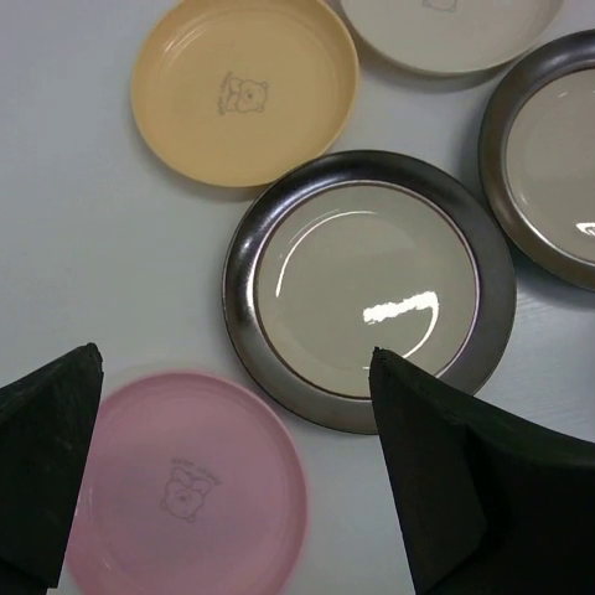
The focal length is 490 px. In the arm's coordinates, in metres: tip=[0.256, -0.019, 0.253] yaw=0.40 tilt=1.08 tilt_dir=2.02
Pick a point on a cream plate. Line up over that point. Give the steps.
Cream plate: pixel (427, 36)
Going straight down, the gripper lands at: (281, 385)
Offset right in the image ≈ 0.138 m
Offset up in the image ≈ 0.305 m
Image right, in the arm's axes = (cos(yaw), sin(yaw)) = (cos(0.40), sin(0.40)) = (0.921, 0.389)
Image up, in the arm's axes = (-sin(yaw), cos(yaw)) = (-0.389, 0.921)
Move = offset right · image right + offset up · image up = 0.138 · (0.921, 0.389) + 0.305 · (-0.389, 0.921) = (0.008, 0.335) m
Target = tip + move = (0.256, -0.019) + (0.008, 0.335) = (0.264, 0.316) m
Length of the move = √(0.008² + 0.335²) = 0.335 m
Lined up before moving (within 0.02 m)? 0.335 ≥ 0.02, so no
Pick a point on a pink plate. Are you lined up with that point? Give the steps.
Pink plate: pixel (193, 505)
Going straight down, the gripper lands at: (281, 385)
Offset right in the image ≈ -0.073 m
Offset up in the image ≈ -0.094 m
Image right, in the arm's axes = (cos(yaw), sin(yaw)) = (cos(0.40), sin(0.40)) = (0.921, 0.389)
Image up, in the arm's axes = (-sin(yaw), cos(yaw)) = (-0.389, 0.921)
Move = offset right · image right + offset up · image up = -0.073 · (0.921, 0.389) + (-0.094) · (-0.389, 0.921) = (-0.031, -0.115) m
Target = tip + move = (0.256, -0.019) + (-0.031, -0.115) = (0.225, -0.134) m
Length of the move = √((-0.031)² + (-0.115)²) = 0.119 m
Lined up (within 0.02 m)? 0.119 ≥ 0.02, so no
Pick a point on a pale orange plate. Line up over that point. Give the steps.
Pale orange plate: pixel (246, 83)
Going straight down, the gripper lands at: (281, 385)
Offset right in the image ≈ -0.026 m
Offset up in the image ≈ 0.274 m
Image right, in the arm's axes = (cos(yaw), sin(yaw)) = (cos(0.40), sin(0.40)) = (0.921, 0.389)
Image up, in the arm's axes = (-sin(yaw), cos(yaw)) = (-0.389, 0.921)
Move = offset right · image right + offset up · image up = -0.026 · (0.921, 0.389) + 0.274 · (-0.389, 0.921) = (-0.131, 0.242) m
Target = tip + move = (0.256, -0.019) + (-0.131, 0.242) = (0.125, 0.223) m
Length of the move = √((-0.131)² + 0.242²) = 0.275 m
Lined up before moving (within 0.02 m)? 0.275 ≥ 0.02, so no
